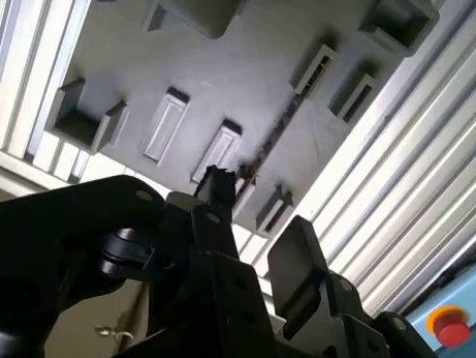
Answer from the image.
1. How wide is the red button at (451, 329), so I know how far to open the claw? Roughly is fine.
3 cm
